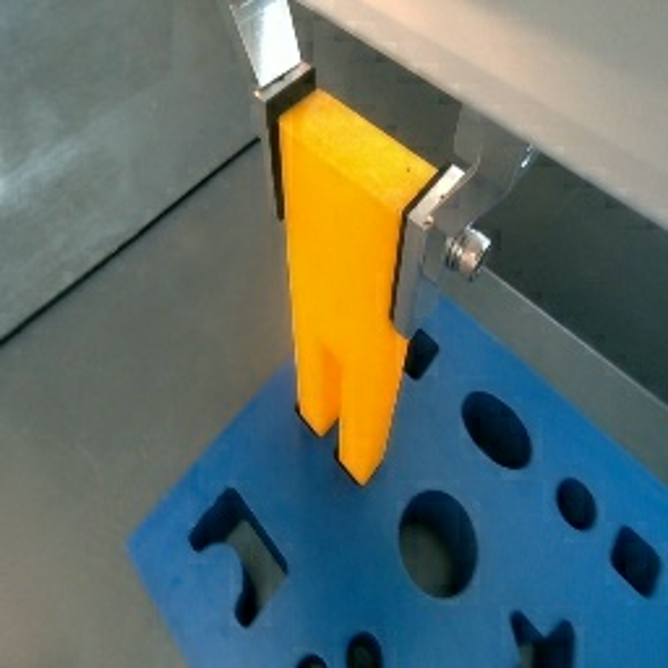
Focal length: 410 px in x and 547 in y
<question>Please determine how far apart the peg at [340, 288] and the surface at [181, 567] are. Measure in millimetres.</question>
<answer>approx. 147 millimetres</answer>
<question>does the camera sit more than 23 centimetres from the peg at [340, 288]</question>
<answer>no</answer>
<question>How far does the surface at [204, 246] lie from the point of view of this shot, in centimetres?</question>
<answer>approx. 37.9 centimetres</answer>
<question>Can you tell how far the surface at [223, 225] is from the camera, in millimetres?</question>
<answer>approx. 391 millimetres</answer>
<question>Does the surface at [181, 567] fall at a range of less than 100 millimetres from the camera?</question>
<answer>no</answer>
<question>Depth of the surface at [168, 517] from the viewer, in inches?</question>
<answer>approx. 8.8 inches</answer>
